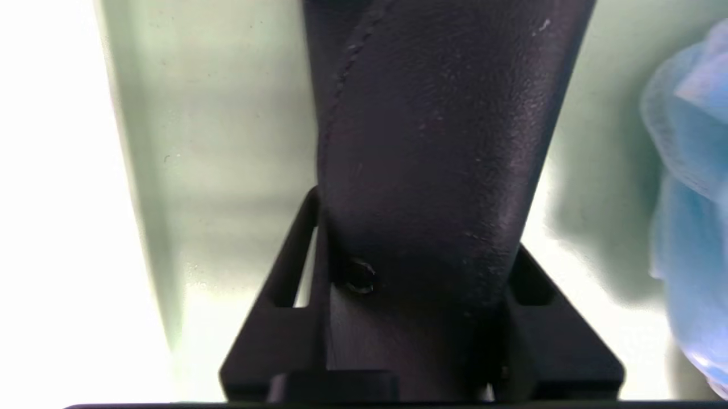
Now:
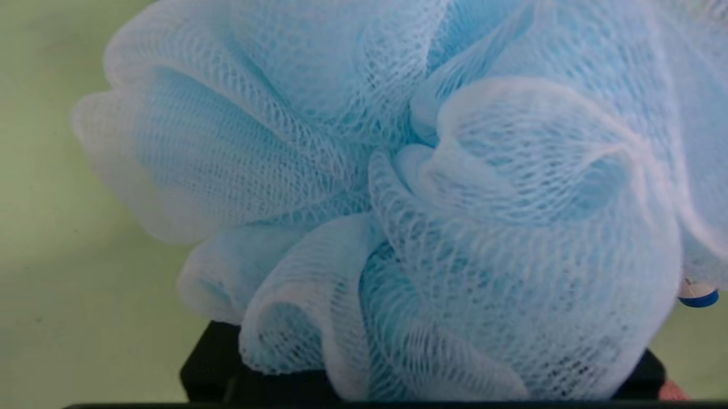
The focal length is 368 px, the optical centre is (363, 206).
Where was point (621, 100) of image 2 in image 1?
out of view
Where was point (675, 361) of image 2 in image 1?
out of view
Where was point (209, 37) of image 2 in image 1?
out of view
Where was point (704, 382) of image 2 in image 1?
out of view
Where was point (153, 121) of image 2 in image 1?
out of view
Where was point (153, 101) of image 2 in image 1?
out of view
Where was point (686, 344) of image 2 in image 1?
out of view
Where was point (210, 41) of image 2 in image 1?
out of view
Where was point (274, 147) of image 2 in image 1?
out of view
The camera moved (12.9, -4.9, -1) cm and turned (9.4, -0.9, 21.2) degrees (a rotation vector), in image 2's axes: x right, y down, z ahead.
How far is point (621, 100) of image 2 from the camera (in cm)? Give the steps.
In image 1: out of view, so can't triangulate
Depth ~ 7.0 cm
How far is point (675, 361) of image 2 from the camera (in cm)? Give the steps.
In image 1: out of view, so can't triangulate
Depth ~ 16.9 cm
